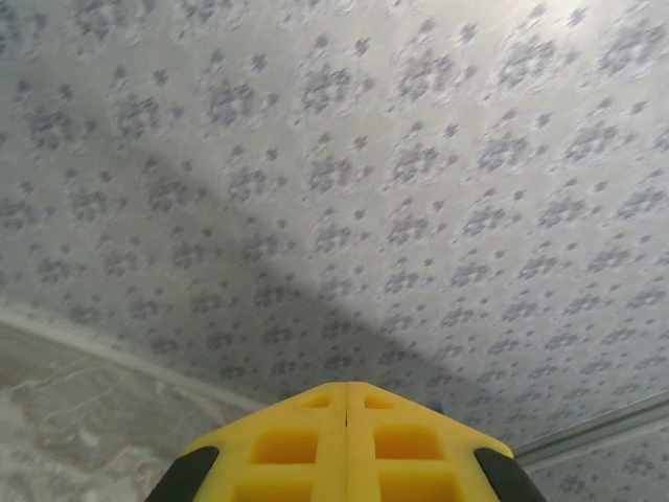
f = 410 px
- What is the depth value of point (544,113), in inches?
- 14.9 in from the camera.
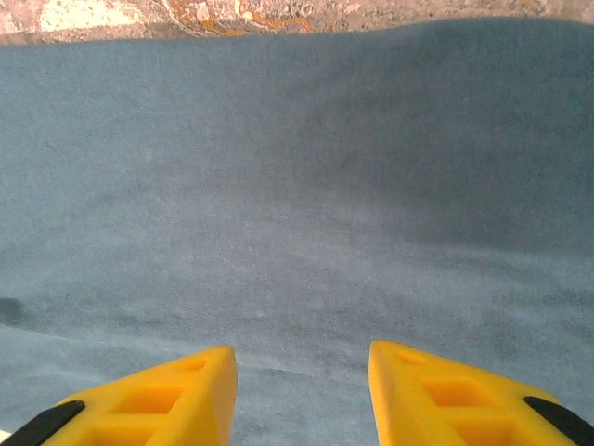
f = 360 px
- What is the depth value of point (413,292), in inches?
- 5.2 in from the camera.
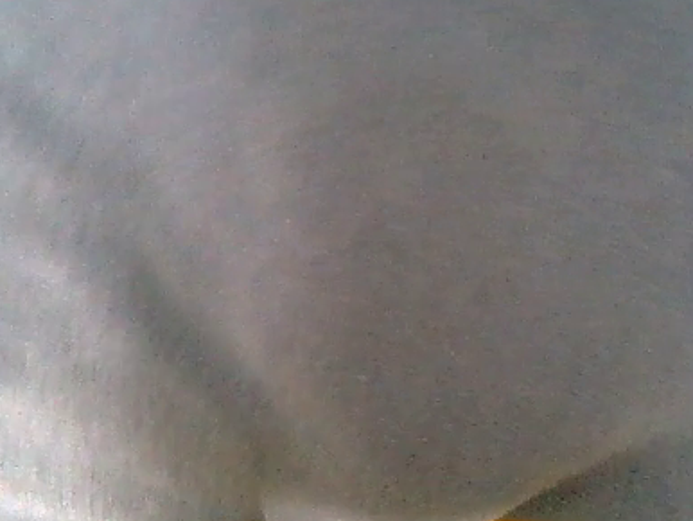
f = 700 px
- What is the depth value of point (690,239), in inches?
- 2.7 in from the camera.
